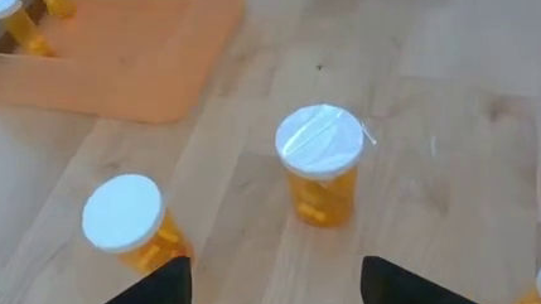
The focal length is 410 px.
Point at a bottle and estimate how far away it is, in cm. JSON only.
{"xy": [130, 227], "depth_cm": 20.7}
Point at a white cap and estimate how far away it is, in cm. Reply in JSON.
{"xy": [320, 134], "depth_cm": 21.2}
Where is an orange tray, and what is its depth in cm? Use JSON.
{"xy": [139, 44], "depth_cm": 39.5}
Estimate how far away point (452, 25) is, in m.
0.322
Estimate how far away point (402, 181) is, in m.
0.261
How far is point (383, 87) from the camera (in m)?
0.304
